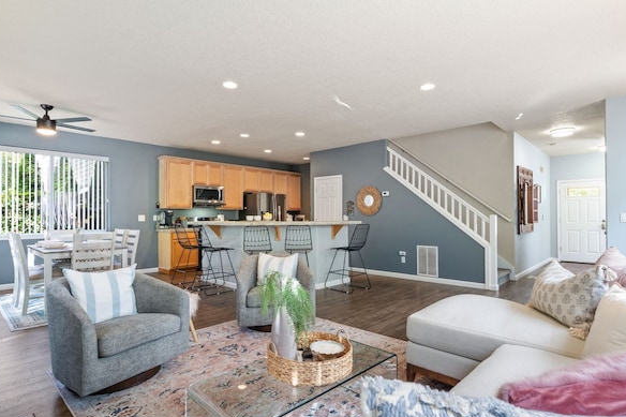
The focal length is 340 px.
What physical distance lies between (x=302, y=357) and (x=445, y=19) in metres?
2.63

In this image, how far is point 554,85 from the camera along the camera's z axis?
157 inches

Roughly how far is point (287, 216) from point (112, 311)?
5918mm

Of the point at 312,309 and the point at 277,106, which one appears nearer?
the point at 312,309

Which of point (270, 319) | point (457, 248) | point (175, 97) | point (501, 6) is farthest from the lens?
point (457, 248)

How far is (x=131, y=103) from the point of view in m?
4.52

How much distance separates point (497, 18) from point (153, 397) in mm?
3673

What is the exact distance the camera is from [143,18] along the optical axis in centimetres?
257

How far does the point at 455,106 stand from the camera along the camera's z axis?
4.78m

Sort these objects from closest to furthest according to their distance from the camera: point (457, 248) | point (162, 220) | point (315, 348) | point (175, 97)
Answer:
point (315, 348) < point (175, 97) < point (457, 248) < point (162, 220)

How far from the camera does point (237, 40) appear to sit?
2912 millimetres

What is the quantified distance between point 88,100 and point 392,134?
4.94 metres

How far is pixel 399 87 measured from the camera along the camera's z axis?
4.06 meters

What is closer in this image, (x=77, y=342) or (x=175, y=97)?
(x=77, y=342)

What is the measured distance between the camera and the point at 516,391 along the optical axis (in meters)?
0.89

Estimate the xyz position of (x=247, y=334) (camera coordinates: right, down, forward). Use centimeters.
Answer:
(-66, 126, 337)

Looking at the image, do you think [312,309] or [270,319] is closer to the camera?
[312,309]

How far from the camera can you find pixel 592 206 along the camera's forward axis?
8174 millimetres

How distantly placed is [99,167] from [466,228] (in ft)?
22.6

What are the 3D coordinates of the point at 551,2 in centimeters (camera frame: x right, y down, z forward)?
(169, -145, 244)

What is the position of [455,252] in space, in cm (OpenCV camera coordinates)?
(247, 77, 594)

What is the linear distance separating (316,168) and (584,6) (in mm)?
6039

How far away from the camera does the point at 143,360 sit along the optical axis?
2.31 meters
